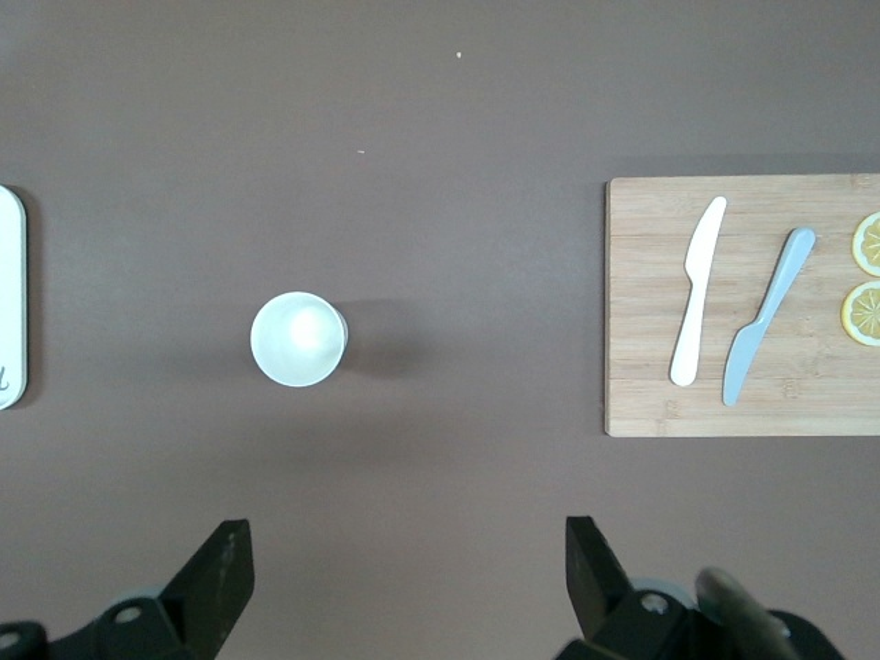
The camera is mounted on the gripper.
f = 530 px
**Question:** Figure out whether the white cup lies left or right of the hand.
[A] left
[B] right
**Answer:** [A]

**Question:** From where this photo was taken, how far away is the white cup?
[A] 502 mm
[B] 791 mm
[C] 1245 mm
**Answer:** [A]

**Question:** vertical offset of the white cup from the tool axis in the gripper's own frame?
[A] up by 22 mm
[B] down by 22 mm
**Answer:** [A]

